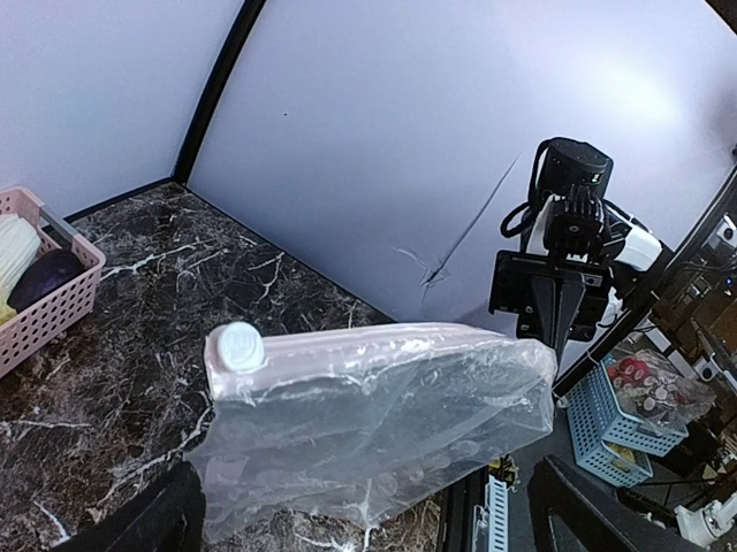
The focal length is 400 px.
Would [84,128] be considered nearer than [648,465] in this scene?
Yes

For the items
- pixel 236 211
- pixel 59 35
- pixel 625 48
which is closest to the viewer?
pixel 59 35

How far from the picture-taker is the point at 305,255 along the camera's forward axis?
84.9 cm

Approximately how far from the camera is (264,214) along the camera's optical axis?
831 millimetres

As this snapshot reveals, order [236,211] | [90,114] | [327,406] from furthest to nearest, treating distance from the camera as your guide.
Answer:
[236,211] > [90,114] > [327,406]

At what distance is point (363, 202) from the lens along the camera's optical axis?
0.77 metres

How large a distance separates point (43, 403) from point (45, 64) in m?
0.40

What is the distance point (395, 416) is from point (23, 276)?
427 mm

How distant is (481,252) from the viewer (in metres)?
0.76

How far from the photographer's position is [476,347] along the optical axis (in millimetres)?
179

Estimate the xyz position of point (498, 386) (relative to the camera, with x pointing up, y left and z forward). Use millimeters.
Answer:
(-61, -77, 205)

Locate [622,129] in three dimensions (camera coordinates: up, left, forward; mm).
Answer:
(278, -494, 591)

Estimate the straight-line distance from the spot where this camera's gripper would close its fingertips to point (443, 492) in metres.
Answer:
0.49

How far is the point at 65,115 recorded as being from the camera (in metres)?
0.42

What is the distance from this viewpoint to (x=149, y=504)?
68 millimetres

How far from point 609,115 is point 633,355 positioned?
512 millimetres

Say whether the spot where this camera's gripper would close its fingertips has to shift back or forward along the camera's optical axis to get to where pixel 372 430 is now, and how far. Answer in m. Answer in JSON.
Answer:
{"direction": "forward", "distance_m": 0.073}

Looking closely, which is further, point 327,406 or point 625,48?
point 625,48

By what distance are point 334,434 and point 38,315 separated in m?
0.36

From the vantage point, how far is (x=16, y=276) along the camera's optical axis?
1.045ft

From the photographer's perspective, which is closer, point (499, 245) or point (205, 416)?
point (205, 416)

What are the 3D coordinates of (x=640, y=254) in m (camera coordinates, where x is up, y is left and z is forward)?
(0.031, -0.385, 0.444)

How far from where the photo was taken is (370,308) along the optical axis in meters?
0.78

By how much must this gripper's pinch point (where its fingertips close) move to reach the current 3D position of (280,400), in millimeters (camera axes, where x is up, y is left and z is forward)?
(12, 29, 36)

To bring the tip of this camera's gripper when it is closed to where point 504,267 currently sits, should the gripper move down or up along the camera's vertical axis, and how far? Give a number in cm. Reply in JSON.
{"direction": "up", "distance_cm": 6.2}

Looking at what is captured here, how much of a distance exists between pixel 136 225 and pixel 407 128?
515 mm

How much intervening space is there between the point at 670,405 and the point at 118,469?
2.891ft
